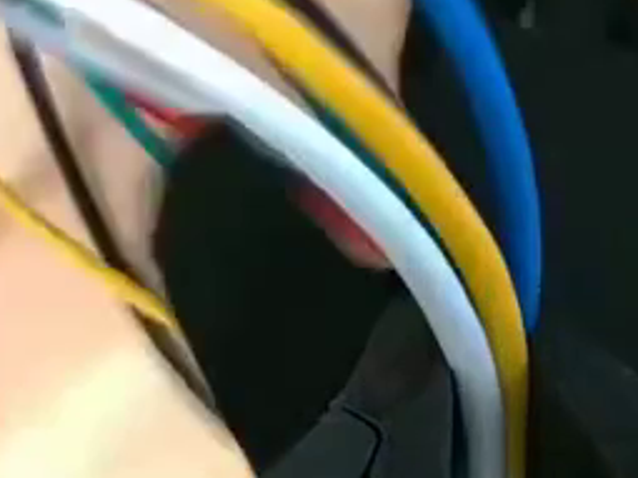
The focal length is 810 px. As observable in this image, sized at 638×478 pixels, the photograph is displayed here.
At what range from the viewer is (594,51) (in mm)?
181

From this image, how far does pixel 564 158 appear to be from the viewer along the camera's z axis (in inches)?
7.11

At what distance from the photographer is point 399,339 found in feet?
0.30

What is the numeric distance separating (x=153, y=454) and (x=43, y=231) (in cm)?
6.2

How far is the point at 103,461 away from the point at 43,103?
0.09 m

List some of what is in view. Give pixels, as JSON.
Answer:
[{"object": "cables", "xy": [354, 176]}]

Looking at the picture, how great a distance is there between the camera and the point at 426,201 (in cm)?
8.5

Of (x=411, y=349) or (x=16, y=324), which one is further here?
(x=16, y=324)

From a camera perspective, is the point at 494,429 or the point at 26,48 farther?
the point at 26,48

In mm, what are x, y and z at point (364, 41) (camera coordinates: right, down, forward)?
(11, -48, 197)

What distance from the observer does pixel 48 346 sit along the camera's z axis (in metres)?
0.21

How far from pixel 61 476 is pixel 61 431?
0.01 m

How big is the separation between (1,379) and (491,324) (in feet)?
0.52

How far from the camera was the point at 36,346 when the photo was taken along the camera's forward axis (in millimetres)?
210

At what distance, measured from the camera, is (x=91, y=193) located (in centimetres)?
20.5

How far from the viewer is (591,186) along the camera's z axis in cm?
18.1

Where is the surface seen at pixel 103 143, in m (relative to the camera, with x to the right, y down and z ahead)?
(-0.051, -0.023, 0.203)

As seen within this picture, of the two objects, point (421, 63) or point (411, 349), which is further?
point (421, 63)
